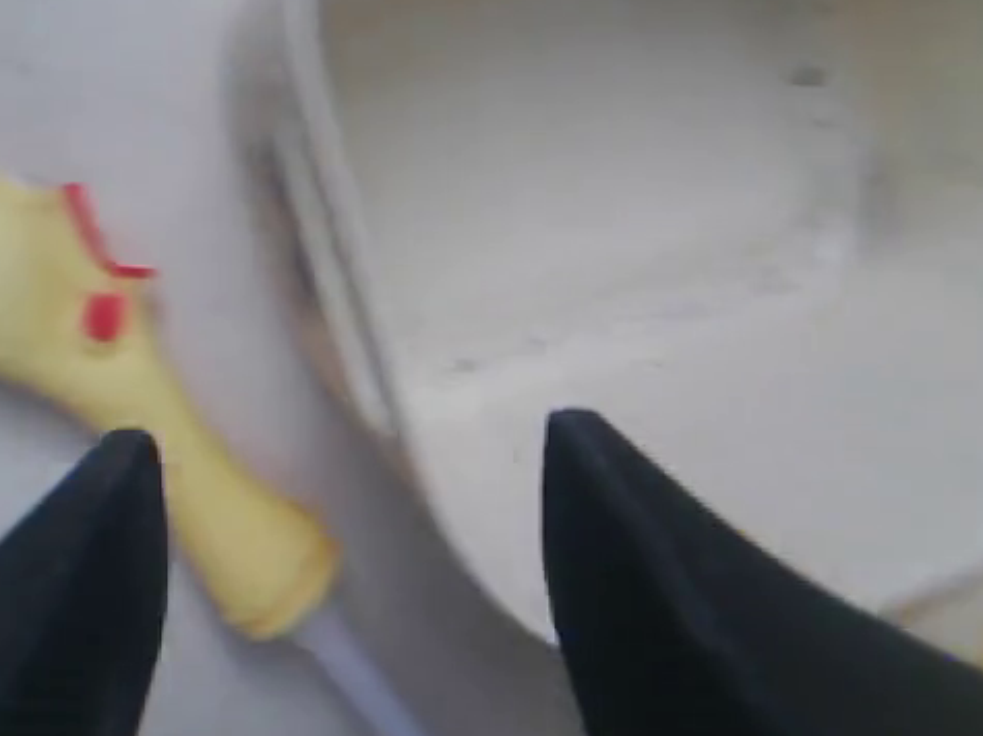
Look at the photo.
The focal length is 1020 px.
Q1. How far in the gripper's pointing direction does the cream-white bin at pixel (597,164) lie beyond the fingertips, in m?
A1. 0.249 metres

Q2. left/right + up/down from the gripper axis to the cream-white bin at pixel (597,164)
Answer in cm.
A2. right 9.2 centimetres / down 3.4 centimetres

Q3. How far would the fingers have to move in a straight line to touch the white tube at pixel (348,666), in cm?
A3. 26.4 centimetres

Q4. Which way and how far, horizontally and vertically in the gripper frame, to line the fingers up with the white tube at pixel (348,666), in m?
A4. right 0.002 metres / down 0.194 metres

